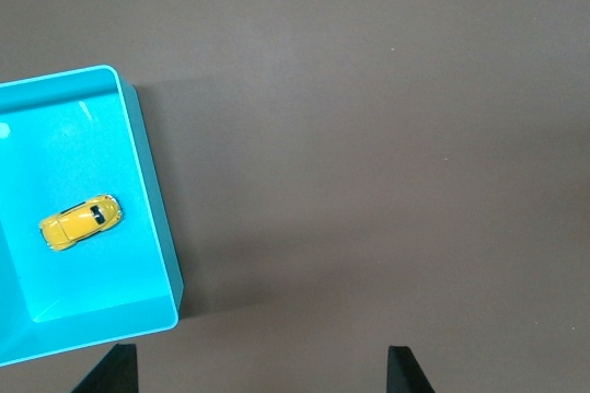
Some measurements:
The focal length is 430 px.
The overall length of the yellow beetle car works out to 4.2 inches.
The width of the yellow beetle car is 1.7 inches.
The yellow beetle car has a depth from the camera of 21.8 inches.
